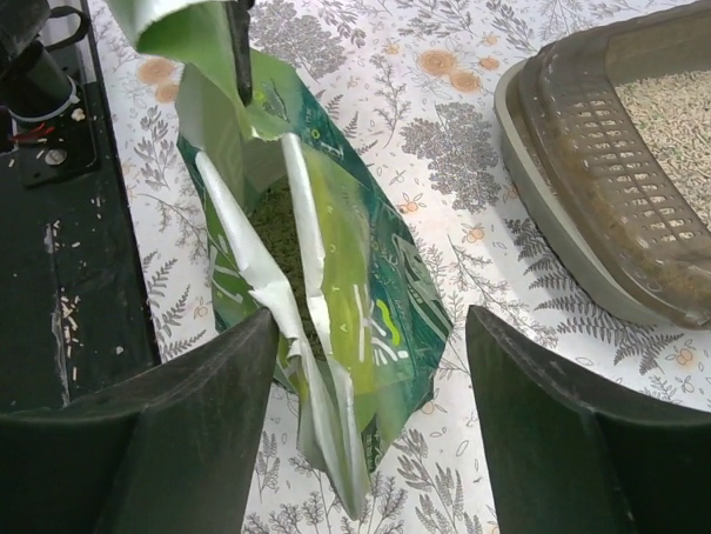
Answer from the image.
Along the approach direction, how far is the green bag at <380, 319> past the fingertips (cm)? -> Approximately 2.9 centimeters.
